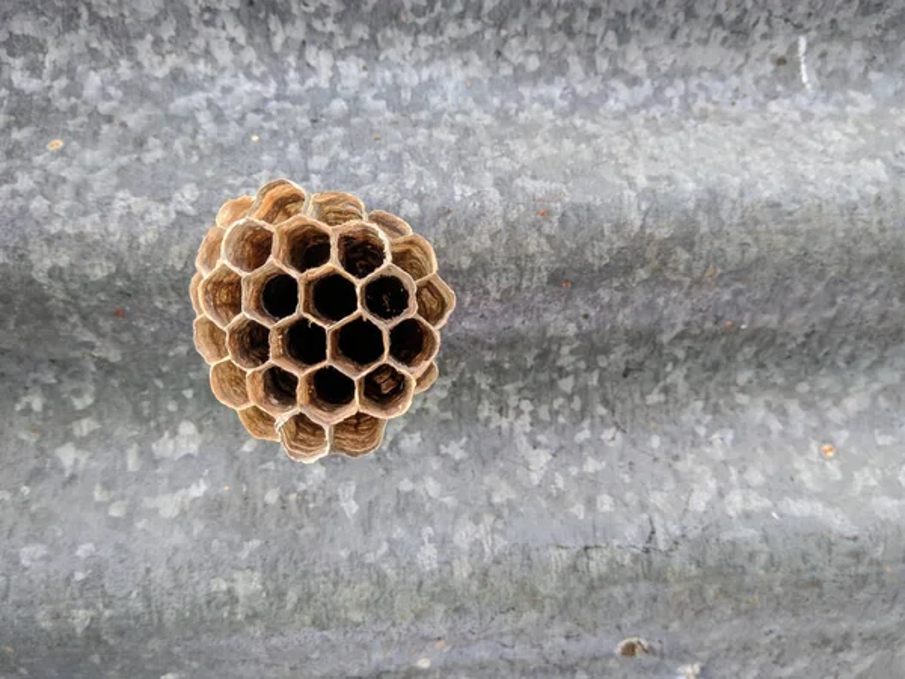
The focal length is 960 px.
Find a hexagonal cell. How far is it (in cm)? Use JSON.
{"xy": [220, 294], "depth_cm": 10.7}
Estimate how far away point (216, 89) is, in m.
0.14
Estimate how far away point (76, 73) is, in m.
0.14
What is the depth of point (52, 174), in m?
0.14
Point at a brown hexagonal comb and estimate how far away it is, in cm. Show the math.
Position in the image: (317, 319)
Edge pixels: (263, 189), (374, 448)
Apparent size = √((374 - 263)² + (448 - 189)²) = 282 px
Real size ≈ 3.1 cm
Depth = focal length · real size / apparent size = 960 · 3.1 / 282 = 10.6 cm
